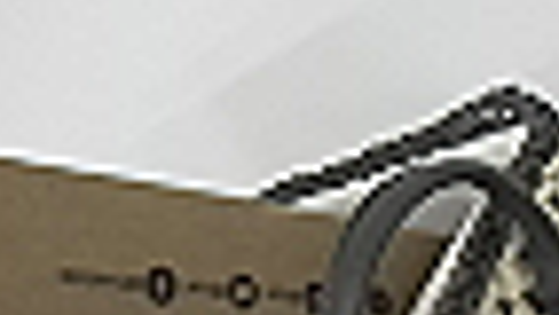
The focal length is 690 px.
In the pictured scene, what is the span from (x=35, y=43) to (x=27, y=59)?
33mm

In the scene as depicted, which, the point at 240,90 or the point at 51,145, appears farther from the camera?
the point at 51,145

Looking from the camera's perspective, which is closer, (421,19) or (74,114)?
(421,19)

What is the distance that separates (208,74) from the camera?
0.544m

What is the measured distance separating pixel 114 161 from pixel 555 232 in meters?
0.532

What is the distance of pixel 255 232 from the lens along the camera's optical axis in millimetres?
227

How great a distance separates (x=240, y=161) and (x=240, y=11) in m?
0.139

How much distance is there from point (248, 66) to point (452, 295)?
1.060ft

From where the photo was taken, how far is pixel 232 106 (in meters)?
0.546

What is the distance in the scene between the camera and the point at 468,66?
40.4cm

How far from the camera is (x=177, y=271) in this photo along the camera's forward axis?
0.689 feet

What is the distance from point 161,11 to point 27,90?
25.7 cm

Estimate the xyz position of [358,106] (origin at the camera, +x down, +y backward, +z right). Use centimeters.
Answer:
(-3.5, -47.1, 5.4)

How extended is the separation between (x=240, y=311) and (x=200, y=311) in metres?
0.014

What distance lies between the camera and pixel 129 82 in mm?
609

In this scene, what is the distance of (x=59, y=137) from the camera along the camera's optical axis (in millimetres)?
736

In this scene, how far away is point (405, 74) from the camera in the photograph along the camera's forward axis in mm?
434

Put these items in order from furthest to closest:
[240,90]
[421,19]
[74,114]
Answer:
[74,114] > [240,90] > [421,19]

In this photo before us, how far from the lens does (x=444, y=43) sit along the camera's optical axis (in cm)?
40.7

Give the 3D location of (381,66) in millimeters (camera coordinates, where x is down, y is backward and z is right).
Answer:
(-58, -442, 66)

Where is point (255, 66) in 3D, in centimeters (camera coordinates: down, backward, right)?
(-6.7, -50.8, -1.7)

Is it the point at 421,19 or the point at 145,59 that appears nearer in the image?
the point at 421,19

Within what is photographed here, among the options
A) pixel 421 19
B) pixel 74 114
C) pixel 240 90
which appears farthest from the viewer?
pixel 74 114
